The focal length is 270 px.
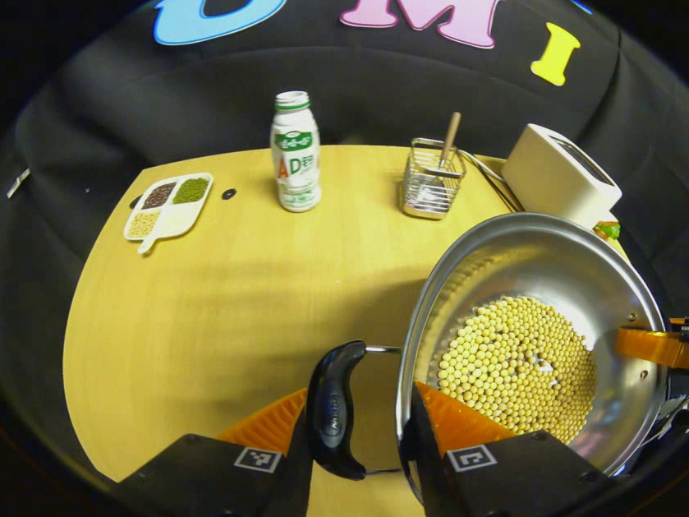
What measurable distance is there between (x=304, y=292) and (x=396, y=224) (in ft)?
0.580

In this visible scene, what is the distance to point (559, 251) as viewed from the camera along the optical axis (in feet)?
0.582

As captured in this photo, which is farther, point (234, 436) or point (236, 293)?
point (236, 293)

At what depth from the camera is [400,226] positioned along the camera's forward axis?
38.0cm

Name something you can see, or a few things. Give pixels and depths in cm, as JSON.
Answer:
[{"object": "beans", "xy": [515, 365], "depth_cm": 16.6}]

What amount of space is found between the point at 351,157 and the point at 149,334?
0.498m

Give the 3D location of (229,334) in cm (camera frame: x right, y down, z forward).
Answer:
(-13.6, 10.0, 27.6)

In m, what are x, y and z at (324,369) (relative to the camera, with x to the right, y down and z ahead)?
(-0.010, 0.059, 0.114)

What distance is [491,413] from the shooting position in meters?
0.140

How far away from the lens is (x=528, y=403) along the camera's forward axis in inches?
5.62

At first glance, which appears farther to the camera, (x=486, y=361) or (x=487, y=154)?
(x=487, y=154)

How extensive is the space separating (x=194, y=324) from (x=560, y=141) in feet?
2.294

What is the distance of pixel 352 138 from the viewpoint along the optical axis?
56.0cm

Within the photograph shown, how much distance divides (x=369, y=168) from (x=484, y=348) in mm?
410

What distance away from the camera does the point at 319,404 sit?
0.101m

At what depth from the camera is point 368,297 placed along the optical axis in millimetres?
308

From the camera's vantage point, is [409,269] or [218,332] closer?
[218,332]

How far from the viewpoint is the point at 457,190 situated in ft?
1.130
